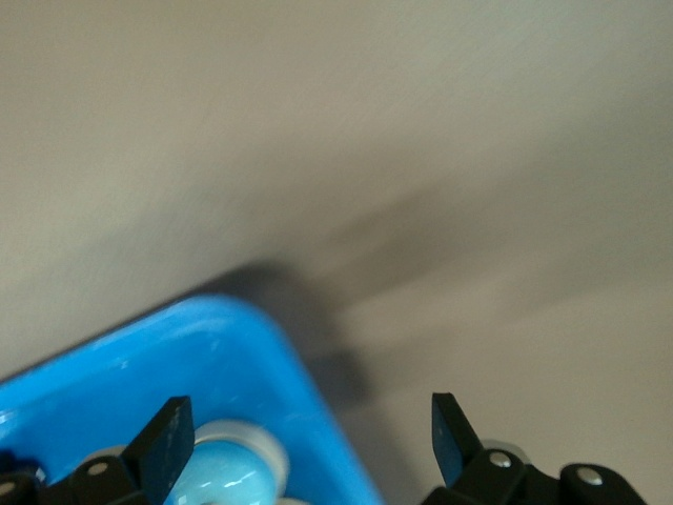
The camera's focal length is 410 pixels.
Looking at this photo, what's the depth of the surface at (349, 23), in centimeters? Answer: 17.3 centimeters
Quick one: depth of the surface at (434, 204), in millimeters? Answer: 194 millimeters
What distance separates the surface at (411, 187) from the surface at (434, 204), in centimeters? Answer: 1.4 centimeters
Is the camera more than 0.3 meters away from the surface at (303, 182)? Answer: no
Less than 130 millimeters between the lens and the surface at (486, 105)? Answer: no
